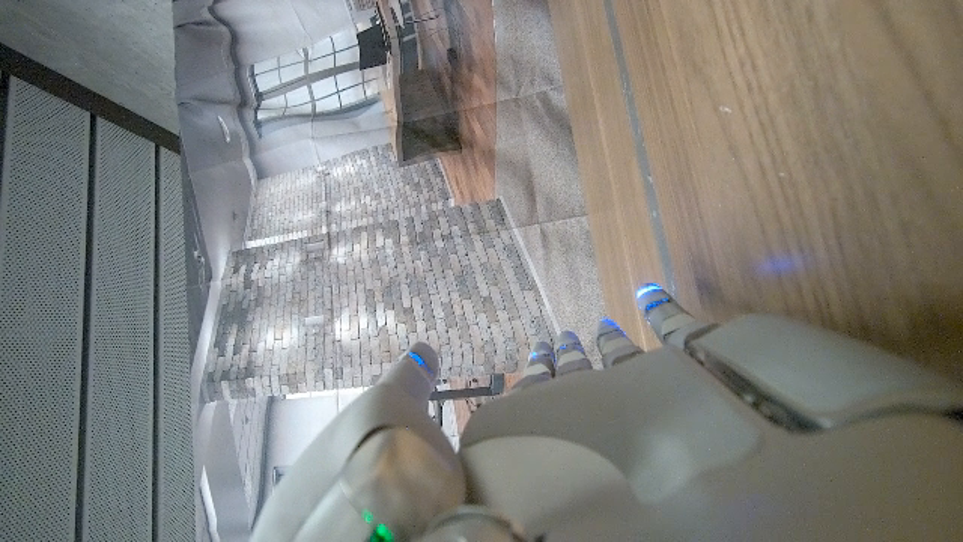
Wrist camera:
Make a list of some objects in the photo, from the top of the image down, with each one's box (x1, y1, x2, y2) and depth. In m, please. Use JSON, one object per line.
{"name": "wooden desk", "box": [376, 0, 460, 166], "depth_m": 0.622}
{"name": "wooden desk", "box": [549, 0, 963, 379], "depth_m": 0.110}
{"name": "black monitor", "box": [357, 24, 390, 69], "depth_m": 0.661}
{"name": "grey perforated panel", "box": [84, 119, 155, 540], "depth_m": 1.108}
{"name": "grey perforated panel", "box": [158, 151, 196, 540], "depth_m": 1.274}

